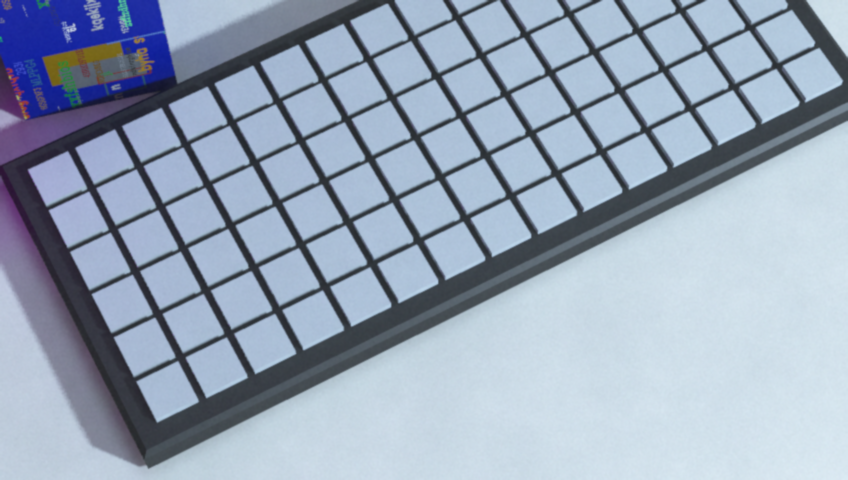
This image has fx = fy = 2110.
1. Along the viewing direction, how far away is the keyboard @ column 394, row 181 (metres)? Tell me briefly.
Depth: 0.770 metres.
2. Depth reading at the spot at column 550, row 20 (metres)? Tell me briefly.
Approximately 0.801 metres.
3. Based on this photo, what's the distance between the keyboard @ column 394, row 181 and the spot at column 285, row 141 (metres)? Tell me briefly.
I get 0.044 metres.
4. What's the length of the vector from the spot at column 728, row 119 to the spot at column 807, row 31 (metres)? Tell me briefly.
Roughly 0.051 metres.
